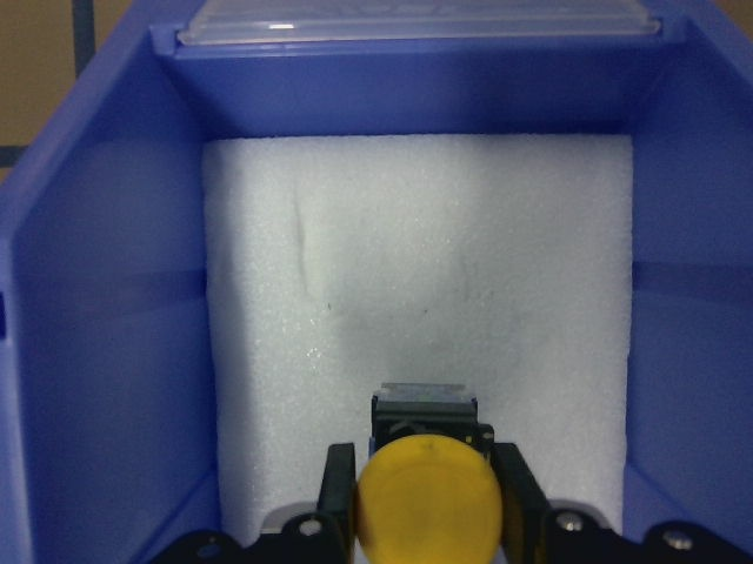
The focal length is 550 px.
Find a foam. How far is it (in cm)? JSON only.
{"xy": [464, 259], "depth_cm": 22.0}
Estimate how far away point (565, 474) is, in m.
0.224
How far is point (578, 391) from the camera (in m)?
0.222
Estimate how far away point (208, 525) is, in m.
0.217
